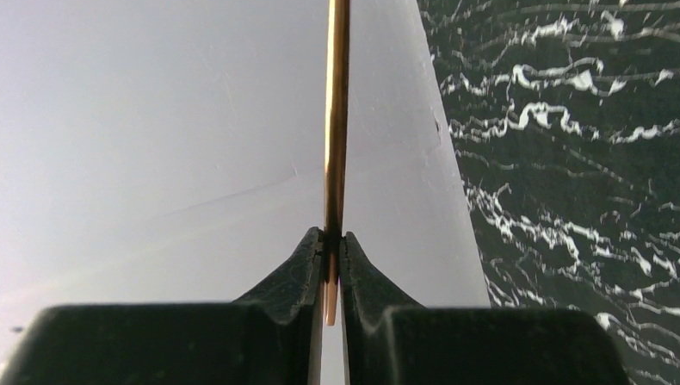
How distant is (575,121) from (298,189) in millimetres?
356

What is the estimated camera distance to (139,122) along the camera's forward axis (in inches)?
19.54

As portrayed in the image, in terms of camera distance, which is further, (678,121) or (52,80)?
(52,80)

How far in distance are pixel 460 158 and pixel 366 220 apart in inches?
6.65

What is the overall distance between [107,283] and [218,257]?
157 millimetres

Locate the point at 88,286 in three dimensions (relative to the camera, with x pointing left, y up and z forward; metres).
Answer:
(0.355, -0.132, 0.518)

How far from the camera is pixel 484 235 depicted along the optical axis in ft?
1.84

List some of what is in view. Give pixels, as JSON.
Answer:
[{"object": "handle", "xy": [336, 109]}]

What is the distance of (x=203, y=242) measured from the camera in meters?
0.54

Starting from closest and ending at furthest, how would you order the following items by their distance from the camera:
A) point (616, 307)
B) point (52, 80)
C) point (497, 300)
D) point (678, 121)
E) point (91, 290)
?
1. point (678, 121)
2. point (616, 307)
3. point (52, 80)
4. point (91, 290)
5. point (497, 300)

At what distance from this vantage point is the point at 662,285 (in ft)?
0.97

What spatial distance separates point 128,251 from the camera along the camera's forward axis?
20.54 inches

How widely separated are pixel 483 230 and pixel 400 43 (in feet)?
0.99

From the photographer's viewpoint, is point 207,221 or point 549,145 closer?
point 549,145

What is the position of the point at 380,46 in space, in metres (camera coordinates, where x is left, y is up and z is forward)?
(-0.059, 0.211, 0.536)

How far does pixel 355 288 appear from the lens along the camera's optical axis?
85mm

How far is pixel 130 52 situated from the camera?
0.48 m

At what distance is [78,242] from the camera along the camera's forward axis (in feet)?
1.67
